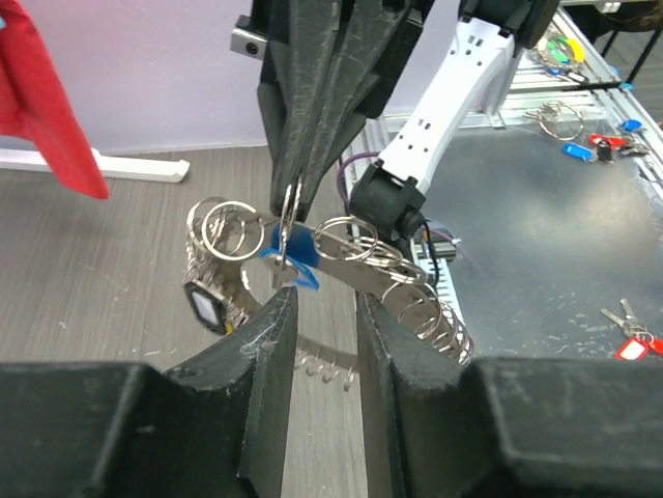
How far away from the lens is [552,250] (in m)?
0.59

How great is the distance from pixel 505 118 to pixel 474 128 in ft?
0.22

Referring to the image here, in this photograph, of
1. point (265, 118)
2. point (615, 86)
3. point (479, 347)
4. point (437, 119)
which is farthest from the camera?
point (615, 86)

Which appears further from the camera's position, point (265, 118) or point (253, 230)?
point (265, 118)

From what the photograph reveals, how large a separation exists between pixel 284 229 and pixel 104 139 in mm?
772

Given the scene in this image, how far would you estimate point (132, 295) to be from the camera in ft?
1.84

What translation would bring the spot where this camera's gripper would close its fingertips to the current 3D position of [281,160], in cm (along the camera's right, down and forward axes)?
(-1.5, -4.8, -0.8)

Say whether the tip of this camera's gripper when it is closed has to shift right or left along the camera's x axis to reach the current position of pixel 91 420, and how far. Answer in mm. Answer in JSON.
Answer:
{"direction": "left", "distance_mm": 17}

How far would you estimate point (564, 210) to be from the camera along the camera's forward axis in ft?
2.08

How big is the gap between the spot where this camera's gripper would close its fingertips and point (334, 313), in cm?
39.7

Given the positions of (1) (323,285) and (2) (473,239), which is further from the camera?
(2) (473,239)

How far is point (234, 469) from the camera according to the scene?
66 millimetres

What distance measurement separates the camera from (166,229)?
0.62 metres

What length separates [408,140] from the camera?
0.47 metres

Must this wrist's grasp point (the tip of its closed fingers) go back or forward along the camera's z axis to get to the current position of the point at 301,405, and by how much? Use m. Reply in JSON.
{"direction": "forward", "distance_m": 0.326}

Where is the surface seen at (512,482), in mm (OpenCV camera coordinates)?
(14, 18, 30)

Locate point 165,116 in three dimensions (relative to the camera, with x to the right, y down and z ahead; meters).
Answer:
(-0.302, -0.243, 0.733)

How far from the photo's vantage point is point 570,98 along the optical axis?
0.80 m

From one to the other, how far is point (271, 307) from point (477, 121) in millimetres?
744

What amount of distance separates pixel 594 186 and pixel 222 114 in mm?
653

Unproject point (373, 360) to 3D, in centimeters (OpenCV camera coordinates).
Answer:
(0.9, 2.5, 9.2)

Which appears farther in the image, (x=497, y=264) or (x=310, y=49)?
(x=497, y=264)

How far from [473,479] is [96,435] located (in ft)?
0.11

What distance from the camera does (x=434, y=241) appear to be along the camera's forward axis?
1.969 feet

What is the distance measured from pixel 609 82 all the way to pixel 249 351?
1.00m

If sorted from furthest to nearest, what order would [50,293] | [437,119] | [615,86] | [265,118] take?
[615,86]
[50,293]
[437,119]
[265,118]

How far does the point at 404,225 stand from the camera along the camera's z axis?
1.577ft
